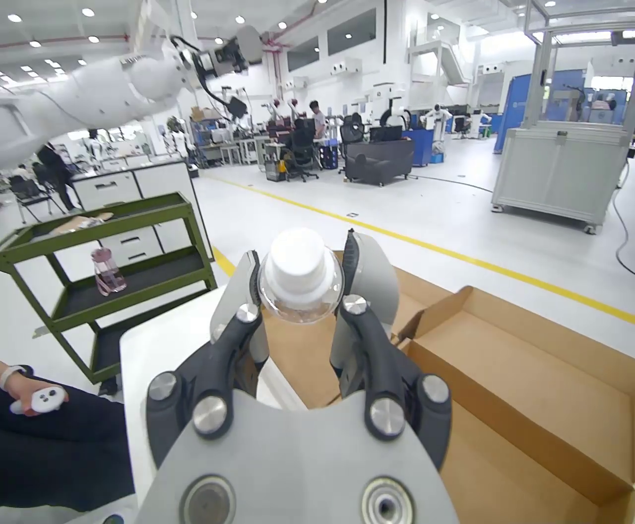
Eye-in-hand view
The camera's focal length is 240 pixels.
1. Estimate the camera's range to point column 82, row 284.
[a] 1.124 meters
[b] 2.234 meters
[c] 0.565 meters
[a] 1.124 meters
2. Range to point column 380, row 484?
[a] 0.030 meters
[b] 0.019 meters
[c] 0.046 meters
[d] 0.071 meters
[c] 0.046 meters
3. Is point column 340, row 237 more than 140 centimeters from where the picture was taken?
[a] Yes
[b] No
[a] Yes
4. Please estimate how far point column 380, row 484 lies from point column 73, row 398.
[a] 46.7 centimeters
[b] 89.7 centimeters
[b] 89.7 centimeters
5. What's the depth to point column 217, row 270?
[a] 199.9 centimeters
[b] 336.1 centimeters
[a] 199.9 centimeters
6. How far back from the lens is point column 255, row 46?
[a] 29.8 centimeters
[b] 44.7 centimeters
[b] 44.7 centimeters
